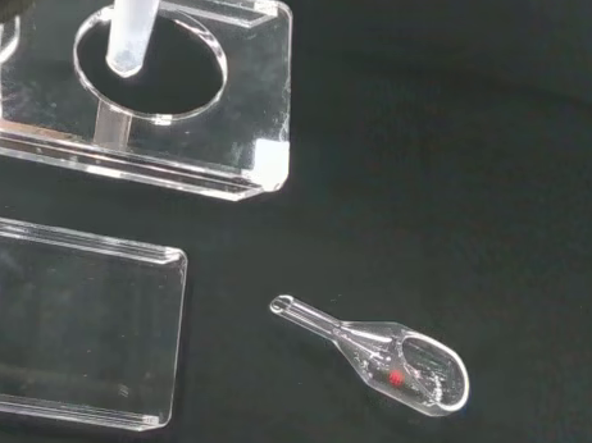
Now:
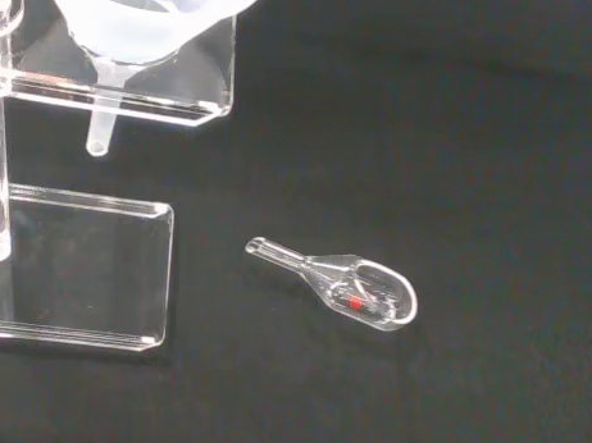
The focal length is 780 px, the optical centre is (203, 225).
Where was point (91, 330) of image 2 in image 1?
[83, 403]
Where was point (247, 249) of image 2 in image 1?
[272, 308]
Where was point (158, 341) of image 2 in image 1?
[163, 421]
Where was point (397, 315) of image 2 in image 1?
[446, 397]
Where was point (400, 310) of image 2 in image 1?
[449, 391]
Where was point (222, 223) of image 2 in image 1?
[242, 273]
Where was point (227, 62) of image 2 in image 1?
[280, 119]
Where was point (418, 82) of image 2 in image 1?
[469, 112]
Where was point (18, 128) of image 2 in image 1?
hidden
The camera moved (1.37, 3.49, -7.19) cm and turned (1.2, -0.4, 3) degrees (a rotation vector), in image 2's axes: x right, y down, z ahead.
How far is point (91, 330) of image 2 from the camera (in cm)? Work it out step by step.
Same point in image 1: (83, 403)
Lens distortion: small
Without the rotation = (83, 403) rotated by (-1.2, 0.4, -3) degrees = (98, 426)
Shift in y = 426 − 330 = 96 px
Pixels from centre = 426 − 225 = 201 px
Depth = (focal length × move down − pixels from centre × move ahead) / shift = (780 × 3.49 − 201 × (-7.19)) / 96 = (2722.2 − (-1445.19)) / 96 = 4167.39 / 96 = 43.4 cm
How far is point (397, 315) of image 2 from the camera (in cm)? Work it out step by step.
Same point in image 1: (446, 397)
Lens distortion: small
Without the rotation = (446, 397) rotated by (-1.2, 0.4, -3) degrees = (462, 401)
Shift in y = 401 − 315 = 86 px
Pixels from centre = 401 − 225 = 176 px
Depth = (focal length × move down − pixels from centre × move ahead) / shift = (780 × 3.49 − 176 × (-7.19)) / 86 = (2722.2 − (-1265.44)) / 86 = 3987.64 / 86 = 46.4 cm
